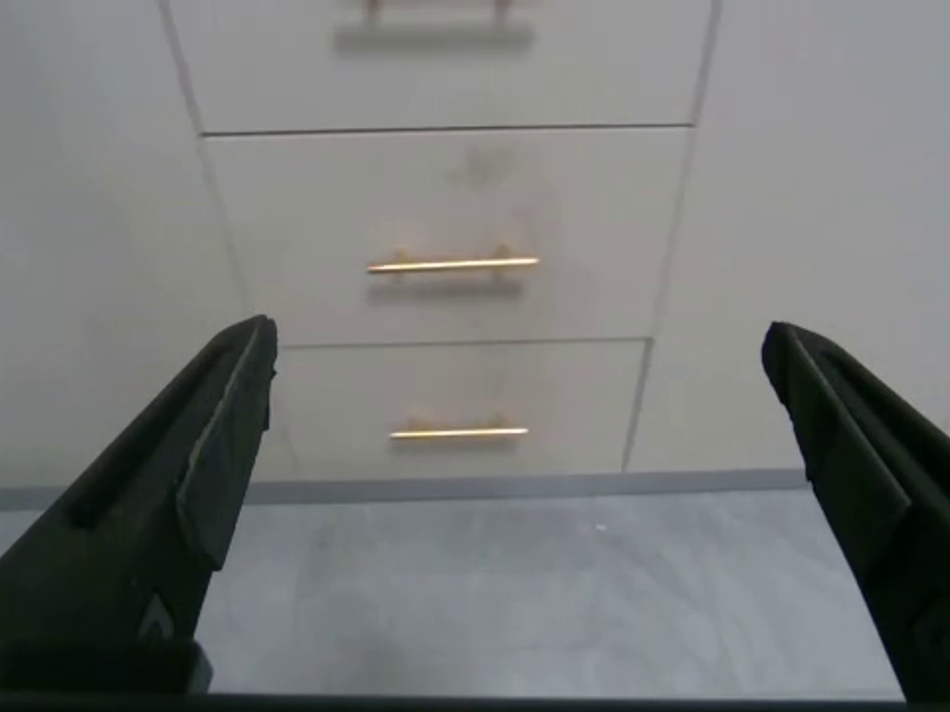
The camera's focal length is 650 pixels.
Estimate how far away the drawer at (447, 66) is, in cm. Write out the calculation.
Real size ≈ 39.8 cm
Edge pixels: (187, 66), (697, 66)
Size in the image = 697 - 187 = 510 px
Depth = focal length × real size / size in the image = 650 × 39.8 / 510 = 50.7 cm
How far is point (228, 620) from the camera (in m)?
0.775
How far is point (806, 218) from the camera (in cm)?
61.0
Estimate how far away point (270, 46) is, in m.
0.486
